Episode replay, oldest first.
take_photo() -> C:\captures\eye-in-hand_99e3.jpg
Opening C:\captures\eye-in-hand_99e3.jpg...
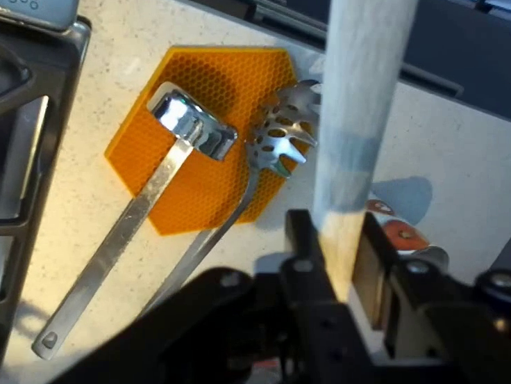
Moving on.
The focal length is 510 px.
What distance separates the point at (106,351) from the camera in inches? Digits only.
3.7
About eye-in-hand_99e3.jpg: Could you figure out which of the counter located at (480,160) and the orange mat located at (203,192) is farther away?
counter
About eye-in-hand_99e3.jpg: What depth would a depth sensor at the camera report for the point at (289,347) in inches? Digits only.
4.2
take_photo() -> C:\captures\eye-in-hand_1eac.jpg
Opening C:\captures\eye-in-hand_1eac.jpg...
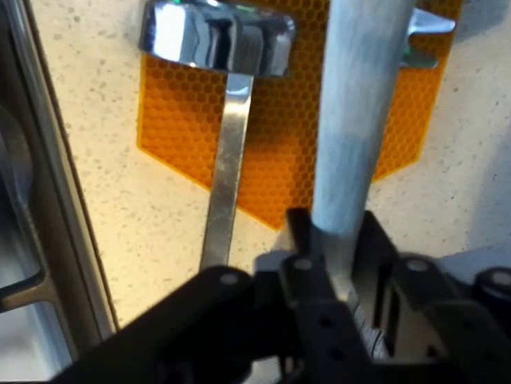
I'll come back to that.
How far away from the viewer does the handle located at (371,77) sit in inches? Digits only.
4.9
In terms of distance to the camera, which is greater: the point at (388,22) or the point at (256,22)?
point at (256,22)
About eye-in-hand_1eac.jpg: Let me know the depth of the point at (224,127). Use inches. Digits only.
10.3
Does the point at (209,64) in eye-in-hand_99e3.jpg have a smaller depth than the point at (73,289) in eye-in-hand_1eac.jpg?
No.
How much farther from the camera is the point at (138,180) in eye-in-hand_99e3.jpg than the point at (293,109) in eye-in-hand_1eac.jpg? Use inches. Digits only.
5.3
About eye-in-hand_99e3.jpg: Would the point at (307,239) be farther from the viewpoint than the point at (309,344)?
Yes.
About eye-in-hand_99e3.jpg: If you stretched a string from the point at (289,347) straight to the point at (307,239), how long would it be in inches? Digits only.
1.7
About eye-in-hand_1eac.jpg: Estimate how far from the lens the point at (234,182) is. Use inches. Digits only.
10.6
